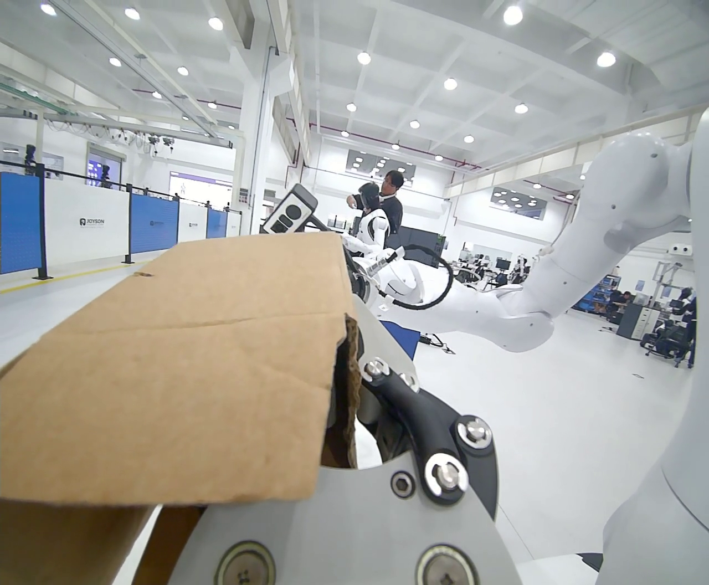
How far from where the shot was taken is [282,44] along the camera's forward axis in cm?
481.6

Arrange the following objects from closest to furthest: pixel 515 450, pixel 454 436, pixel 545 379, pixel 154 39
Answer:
pixel 454 436 < pixel 515 450 < pixel 545 379 < pixel 154 39

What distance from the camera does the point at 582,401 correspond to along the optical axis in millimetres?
2353

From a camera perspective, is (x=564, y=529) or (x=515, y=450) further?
(x=515, y=450)

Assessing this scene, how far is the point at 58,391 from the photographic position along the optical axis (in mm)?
57

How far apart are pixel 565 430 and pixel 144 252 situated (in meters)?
5.372

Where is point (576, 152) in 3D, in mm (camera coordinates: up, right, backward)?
(3585, 5639, -6029)

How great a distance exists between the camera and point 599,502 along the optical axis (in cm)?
127.0

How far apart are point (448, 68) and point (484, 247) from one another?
4171 millimetres

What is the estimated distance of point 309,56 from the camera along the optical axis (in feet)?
17.749

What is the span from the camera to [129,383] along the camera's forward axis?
60 mm

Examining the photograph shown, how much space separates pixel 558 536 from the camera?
1061 millimetres

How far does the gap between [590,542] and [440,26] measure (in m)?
6.576

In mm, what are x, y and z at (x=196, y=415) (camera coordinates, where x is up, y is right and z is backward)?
(-24, -31, -55)

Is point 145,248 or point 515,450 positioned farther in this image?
point 145,248

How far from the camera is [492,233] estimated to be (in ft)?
23.214

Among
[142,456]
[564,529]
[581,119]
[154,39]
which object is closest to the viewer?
[142,456]

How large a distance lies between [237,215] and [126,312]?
717.8cm

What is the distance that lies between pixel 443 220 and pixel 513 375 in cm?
561.2

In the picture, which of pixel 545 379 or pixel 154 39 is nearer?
pixel 545 379

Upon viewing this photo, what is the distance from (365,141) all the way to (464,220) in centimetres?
354.0

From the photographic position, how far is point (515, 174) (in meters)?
6.953

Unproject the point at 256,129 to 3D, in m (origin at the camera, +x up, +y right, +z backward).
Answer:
(3.766, -1.965, -5.750)
